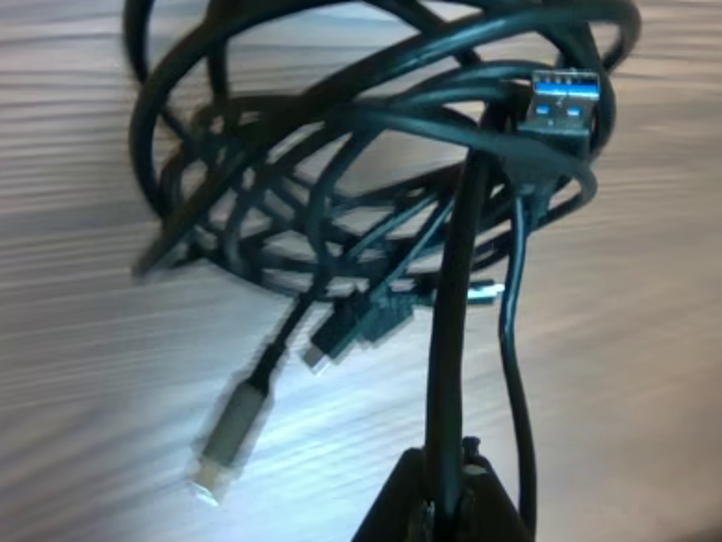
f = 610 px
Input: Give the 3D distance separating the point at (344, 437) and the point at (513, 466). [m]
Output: 0.109 metres
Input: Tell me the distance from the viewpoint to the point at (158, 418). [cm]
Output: 31.4 centimetres
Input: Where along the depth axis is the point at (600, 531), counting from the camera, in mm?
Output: 390 millimetres
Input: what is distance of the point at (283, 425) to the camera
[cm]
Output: 32.6 centimetres
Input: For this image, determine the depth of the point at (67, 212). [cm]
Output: 27.7 centimetres
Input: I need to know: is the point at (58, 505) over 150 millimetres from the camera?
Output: yes
